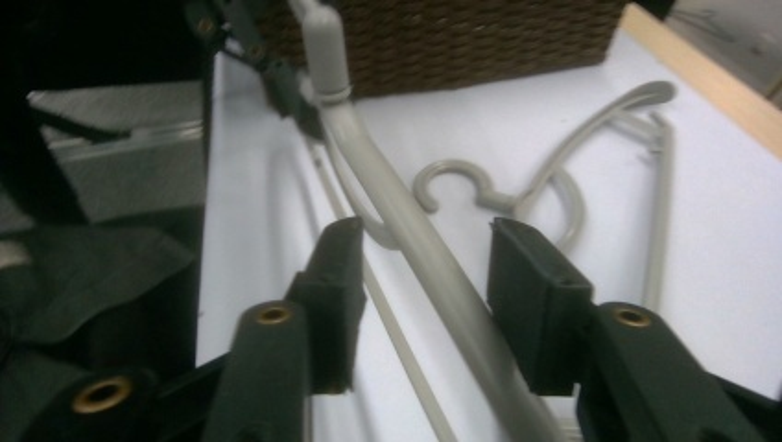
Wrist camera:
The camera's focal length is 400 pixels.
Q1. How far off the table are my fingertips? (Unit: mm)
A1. I'd estimate 155 millimetres.

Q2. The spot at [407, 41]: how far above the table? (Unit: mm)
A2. Its height is 57 millimetres.

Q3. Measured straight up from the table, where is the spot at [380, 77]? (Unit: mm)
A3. Its height is 25 millimetres.

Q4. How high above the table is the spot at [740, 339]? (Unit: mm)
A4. Its height is 0 millimetres.

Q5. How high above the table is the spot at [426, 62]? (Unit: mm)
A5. Its height is 34 millimetres.

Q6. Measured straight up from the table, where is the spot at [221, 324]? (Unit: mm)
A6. Its height is 0 millimetres.

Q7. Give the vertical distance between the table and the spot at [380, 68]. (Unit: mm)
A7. Its height is 34 millimetres.

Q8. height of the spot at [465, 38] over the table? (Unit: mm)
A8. It's 54 millimetres up.

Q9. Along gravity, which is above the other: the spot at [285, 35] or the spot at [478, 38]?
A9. The spot at [285, 35] is higher.

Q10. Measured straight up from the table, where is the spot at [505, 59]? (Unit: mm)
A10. It's 25 millimetres up.

